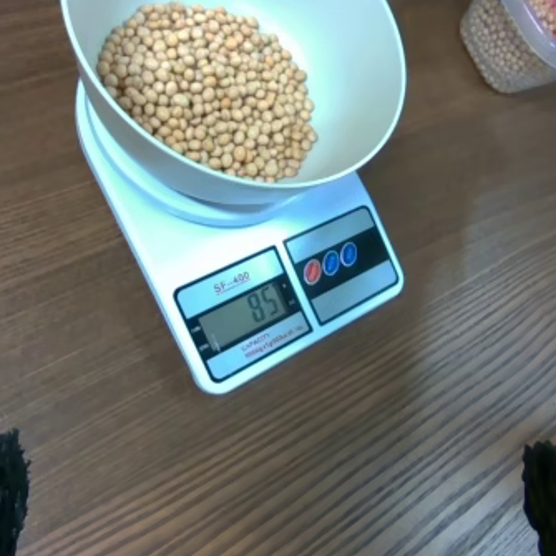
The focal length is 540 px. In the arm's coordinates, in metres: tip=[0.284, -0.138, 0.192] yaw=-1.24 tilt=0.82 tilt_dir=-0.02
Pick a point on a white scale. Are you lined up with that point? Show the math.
White scale: at (266, 274)
Where the gripper would land, going straight down: (148, 449)
Offset right in the picture ≈ 0.055 m
Offset up in the picture ≈ 0.096 m
Picture right, in the arm's axes = (cos(yaw), sin(yaw)) = (cos(-1.24), sin(-1.24)) = (0.325, -0.946)
Picture up, in the arm's axes = (-sin(yaw), cos(yaw)) = (0.946, 0.325)
Move = offset right * picture right + offset up * picture up = 0.055 * (0.325, -0.946) + 0.096 * (0.946, 0.325) = (0.109, -0.021) m
Target = tip + move = (0.284, -0.138) + (0.109, -0.021) = (0.393, -0.159) m
Length of the move = sqrt(0.109^2 + (-0.021)^2) = 0.111 m
Lined up (within 0.02 m)? 0.111 >= 0.02, so no
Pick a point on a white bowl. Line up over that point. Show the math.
White bowl: at (329, 17)
Where the gripper would land, going straight down: (148, 449)
Offset right in the picture ≈ 0.072 m
Offset up in the picture ≈ 0.237 m
Picture right, in the arm's axes = (cos(yaw), sin(yaw)) = (cos(-1.24), sin(-1.24)) = (0.325, -0.946)
Picture up, in the arm's axes = (-sin(yaw), cos(yaw)) = (0.946, 0.325)
Move = offset right * picture right + offset up * picture up = 0.072 * (0.325, -0.946) + 0.237 * (0.946, 0.325) = (0.248, 0.009) m
Target = tip + move = (0.284, -0.138) + (0.248, 0.009) = (0.532, -0.129) m
Length of the move = sqrt(0.248^2 + 0.009^2) = 0.248 m
Lined up already (within 0.02 m)? 0.248 >= 0.02, so no
